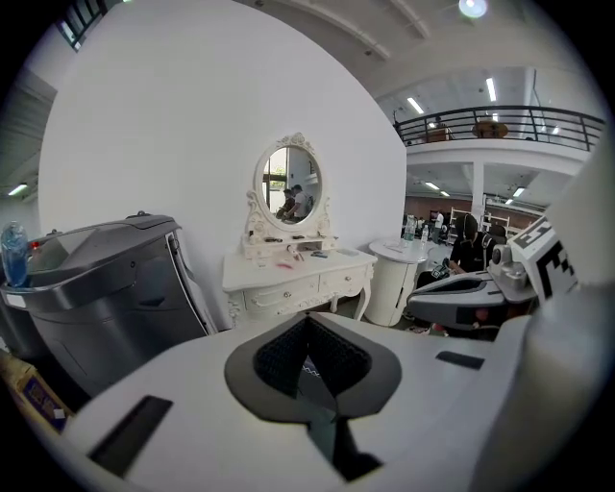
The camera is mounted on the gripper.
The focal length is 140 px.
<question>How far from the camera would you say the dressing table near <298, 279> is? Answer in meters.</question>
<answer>0.715 meters.</answer>
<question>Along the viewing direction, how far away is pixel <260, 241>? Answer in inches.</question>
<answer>36.5 inches.</answer>
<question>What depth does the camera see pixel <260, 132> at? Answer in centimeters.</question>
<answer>78.5 centimeters.</answer>
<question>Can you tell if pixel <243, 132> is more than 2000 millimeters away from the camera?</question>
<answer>No.</answer>
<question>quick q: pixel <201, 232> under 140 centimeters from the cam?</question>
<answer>Yes.</answer>
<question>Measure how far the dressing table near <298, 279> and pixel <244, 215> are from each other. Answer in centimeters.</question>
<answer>53.5 centimeters.</answer>
